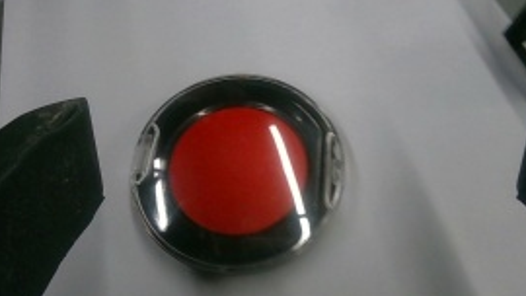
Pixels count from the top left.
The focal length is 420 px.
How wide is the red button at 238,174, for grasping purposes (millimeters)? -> 40
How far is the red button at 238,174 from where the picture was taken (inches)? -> 4.8
